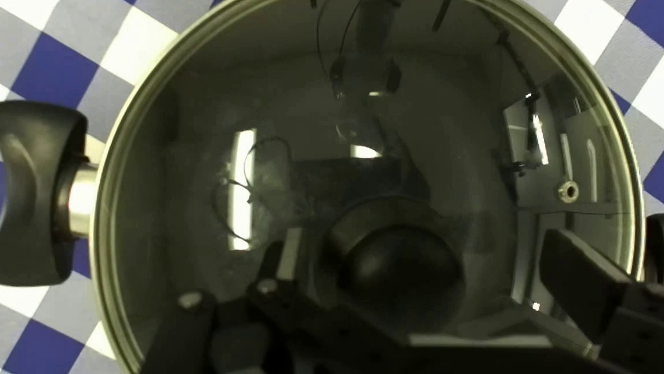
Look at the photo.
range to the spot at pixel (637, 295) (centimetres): 11
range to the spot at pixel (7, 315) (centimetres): 30
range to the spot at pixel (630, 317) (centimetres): 9
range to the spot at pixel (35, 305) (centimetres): 30
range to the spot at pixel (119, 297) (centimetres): 19
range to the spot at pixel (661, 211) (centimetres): 31
